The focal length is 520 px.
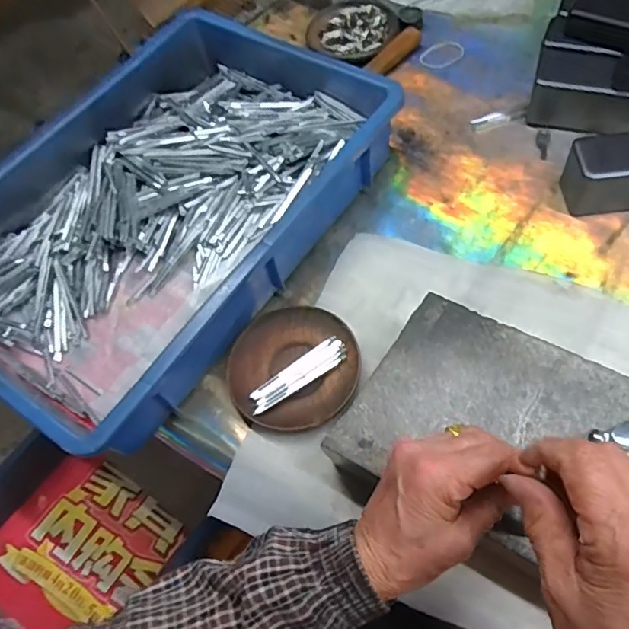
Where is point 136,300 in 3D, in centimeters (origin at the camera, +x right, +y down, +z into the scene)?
(-16.7, -0.9, 52.5)

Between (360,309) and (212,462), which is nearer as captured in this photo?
(212,462)

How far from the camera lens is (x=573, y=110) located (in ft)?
1.832

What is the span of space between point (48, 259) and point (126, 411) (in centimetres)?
22.2

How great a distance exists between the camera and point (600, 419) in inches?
13.23

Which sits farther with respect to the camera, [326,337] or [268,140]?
[268,140]

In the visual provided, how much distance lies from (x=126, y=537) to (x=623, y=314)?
64.9 centimetres

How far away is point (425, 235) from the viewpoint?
518 mm

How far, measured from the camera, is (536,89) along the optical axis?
0.553 meters

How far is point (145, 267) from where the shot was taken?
0.537 m

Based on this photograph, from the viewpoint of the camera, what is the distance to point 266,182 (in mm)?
535

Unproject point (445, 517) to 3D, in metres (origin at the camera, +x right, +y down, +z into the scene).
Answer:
(0.068, 0.106, 0.250)

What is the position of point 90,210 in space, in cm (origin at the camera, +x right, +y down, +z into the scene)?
(-21.8, -9.7, 56.0)

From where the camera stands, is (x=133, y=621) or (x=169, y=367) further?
(x=169, y=367)

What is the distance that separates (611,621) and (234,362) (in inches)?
13.82

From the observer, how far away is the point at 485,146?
56.7 centimetres

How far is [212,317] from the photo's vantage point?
422mm

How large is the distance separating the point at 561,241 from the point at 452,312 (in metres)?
0.169

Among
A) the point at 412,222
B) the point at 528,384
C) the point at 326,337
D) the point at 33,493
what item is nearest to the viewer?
the point at 528,384

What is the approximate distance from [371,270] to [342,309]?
0.051 m

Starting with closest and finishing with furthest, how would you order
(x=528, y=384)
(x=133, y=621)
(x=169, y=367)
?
(x=133, y=621), (x=528, y=384), (x=169, y=367)

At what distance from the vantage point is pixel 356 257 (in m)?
0.508

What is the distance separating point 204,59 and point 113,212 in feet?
0.722
